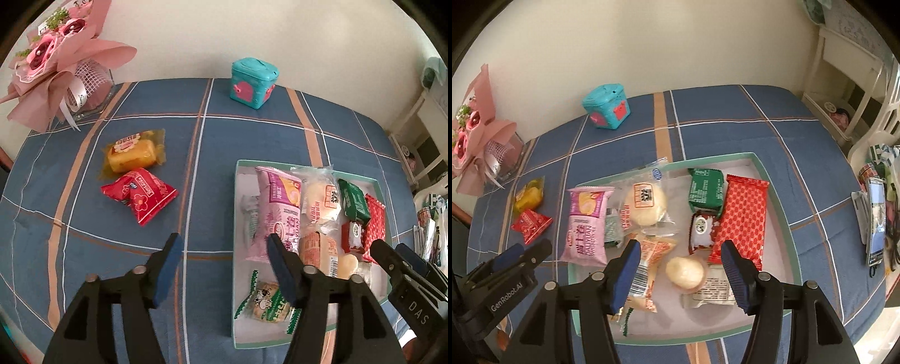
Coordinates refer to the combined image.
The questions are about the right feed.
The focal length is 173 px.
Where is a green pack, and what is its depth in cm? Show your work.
Location: (705, 189)
Opposite edges: (688, 192), (724, 193)
Span in the image = sqrt((724 - 688)^2 + (193 - 192)^2) = 36 px
Physical span: about 4.4 cm
Distance = focal length * physical span / span in the image = 173 * 4.4 / 36 = 21.1 cm
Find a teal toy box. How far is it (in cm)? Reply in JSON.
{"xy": [606, 106], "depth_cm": 29.0}
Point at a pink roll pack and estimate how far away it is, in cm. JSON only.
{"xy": [587, 221], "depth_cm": 17.7}
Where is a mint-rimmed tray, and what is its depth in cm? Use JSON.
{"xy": [779, 252], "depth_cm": 19.7}
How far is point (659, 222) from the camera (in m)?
0.216
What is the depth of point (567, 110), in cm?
37.7
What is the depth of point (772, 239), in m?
0.207
